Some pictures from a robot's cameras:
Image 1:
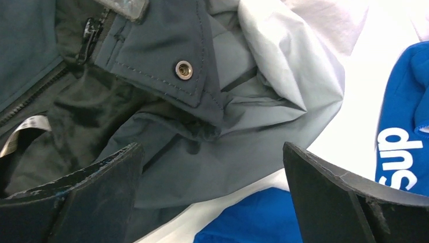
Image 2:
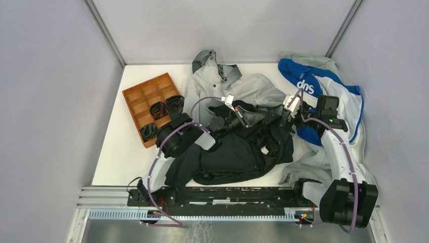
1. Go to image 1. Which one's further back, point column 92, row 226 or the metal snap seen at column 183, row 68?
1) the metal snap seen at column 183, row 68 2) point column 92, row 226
1
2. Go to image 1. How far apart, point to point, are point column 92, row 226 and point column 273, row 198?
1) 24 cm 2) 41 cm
1
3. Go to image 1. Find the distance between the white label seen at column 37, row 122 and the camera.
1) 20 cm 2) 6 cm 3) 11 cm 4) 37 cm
1
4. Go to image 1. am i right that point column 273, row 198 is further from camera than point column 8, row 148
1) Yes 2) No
1
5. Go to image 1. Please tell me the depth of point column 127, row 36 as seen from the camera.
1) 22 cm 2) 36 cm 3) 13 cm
3
